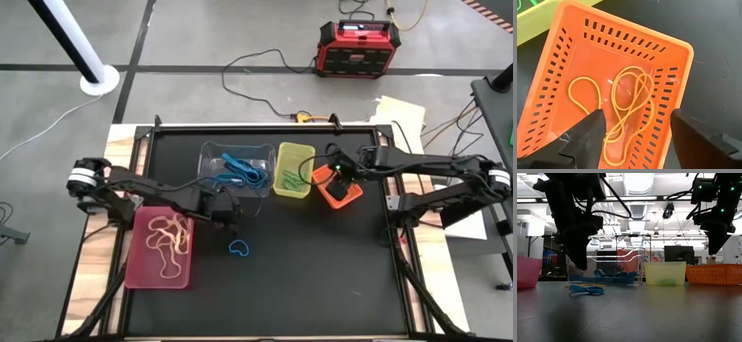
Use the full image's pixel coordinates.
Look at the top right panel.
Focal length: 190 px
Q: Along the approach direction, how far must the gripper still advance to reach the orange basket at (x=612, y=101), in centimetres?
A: 9.0
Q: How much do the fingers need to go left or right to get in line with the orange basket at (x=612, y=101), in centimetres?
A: left 2.3
